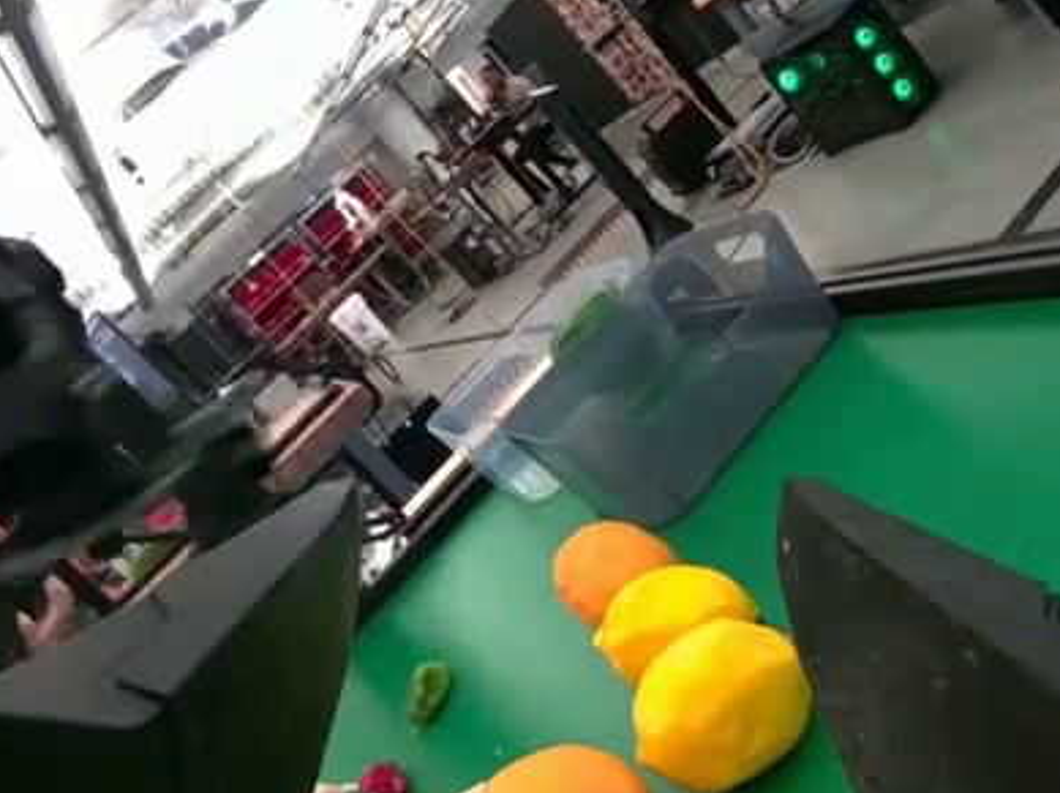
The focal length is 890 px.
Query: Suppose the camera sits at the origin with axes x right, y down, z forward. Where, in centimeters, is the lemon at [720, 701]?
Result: (8.2, 11.6, 31.2)
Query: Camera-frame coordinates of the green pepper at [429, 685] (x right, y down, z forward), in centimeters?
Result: (-3.7, 19.8, 55.8)
